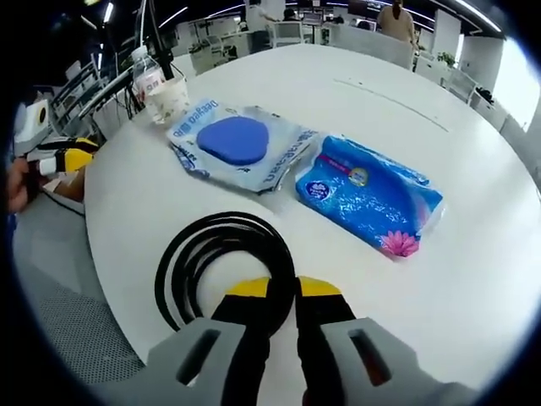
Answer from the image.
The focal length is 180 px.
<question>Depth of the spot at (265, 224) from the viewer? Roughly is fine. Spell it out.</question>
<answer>One hundred forty-three millimetres.</answer>
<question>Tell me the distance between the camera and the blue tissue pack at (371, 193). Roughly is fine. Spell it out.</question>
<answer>One hundred fifty-one millimetres.</answer>
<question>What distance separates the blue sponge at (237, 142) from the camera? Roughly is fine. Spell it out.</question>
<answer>One hundred ninety-nine millimetres.</answer>
